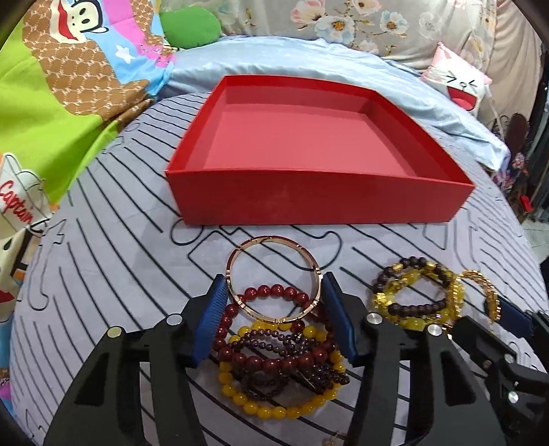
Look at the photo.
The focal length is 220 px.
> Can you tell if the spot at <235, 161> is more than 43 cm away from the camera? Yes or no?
No.
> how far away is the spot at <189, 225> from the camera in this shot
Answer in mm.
Approximately 147 mm.
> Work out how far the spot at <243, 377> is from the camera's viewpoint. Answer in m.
Approximately 0.088 m.
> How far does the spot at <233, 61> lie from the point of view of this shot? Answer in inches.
Approximately 15.1 in.
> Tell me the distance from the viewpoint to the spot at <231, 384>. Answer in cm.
Approximately 8.6 cm.
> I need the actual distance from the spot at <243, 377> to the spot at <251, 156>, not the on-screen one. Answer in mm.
Approximately 181 mm.
